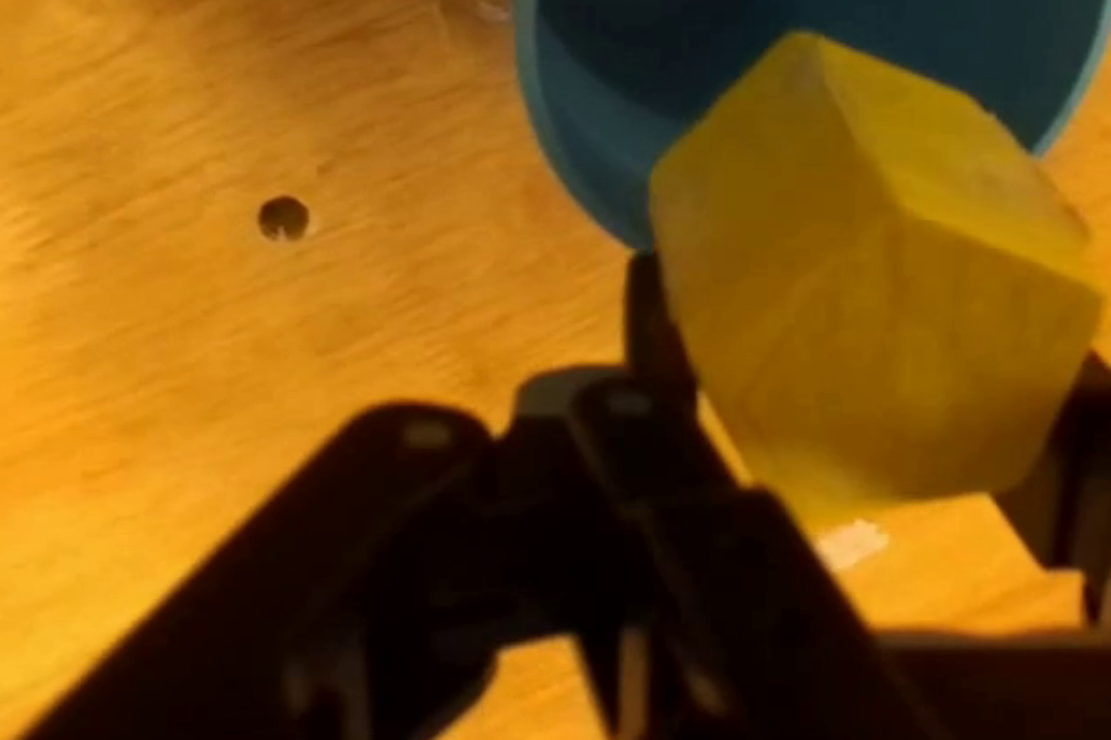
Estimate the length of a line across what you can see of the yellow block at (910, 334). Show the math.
Real size: about 5.0 cm
Opposite edges: (698, 123), (1035, 459)
Apparent size = sqrt((1035 - 698)^2 + (459 - 123)^2) = 476 px
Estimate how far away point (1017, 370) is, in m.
0.126
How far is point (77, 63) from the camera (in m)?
0.229
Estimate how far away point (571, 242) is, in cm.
26.4
